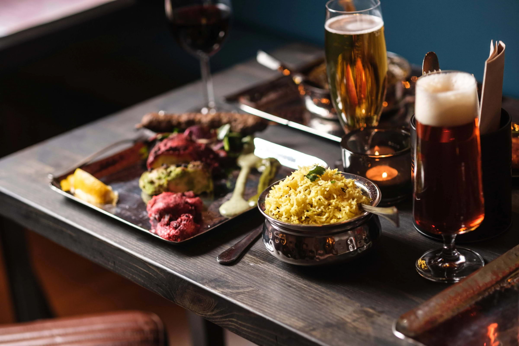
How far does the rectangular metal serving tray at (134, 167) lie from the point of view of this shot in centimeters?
108.7 centimetres
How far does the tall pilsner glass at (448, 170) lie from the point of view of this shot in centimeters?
77.9 centimetres
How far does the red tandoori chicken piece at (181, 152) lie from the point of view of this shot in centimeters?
103.3 centimetres
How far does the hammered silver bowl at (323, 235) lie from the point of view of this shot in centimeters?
81.4 centimetres
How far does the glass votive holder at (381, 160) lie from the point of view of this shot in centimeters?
90.8 centimetres
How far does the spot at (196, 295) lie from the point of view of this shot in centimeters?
84.8 centimetres
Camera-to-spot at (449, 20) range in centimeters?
149.1 centimetres
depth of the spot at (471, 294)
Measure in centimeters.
77.3 centimetres
